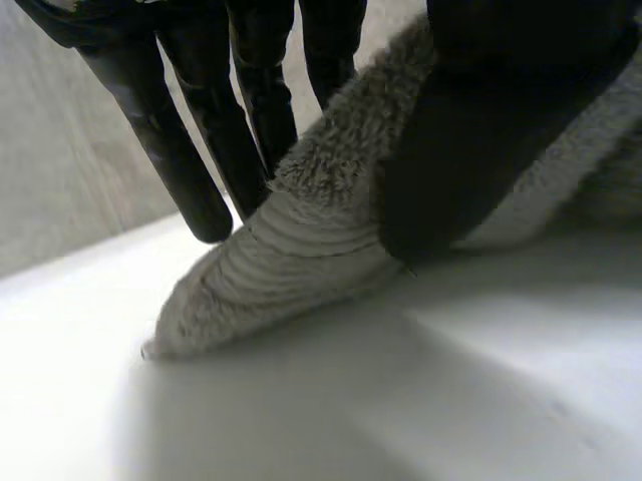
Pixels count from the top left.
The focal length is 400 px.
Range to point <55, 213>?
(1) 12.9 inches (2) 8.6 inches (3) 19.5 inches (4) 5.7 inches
(3) 19.5 inches
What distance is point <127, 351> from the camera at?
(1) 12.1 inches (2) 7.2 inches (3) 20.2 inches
(1) 12.1 inches
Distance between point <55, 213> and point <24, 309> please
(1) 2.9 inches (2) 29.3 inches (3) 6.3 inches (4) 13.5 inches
(3) 6.3 inches
